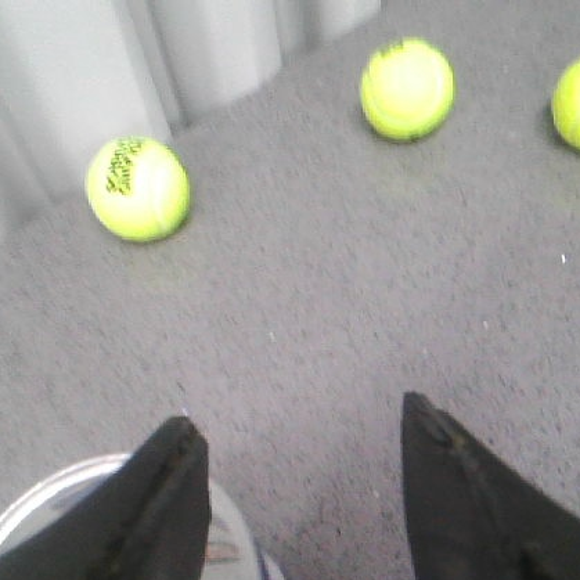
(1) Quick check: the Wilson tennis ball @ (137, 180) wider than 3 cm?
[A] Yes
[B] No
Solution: A
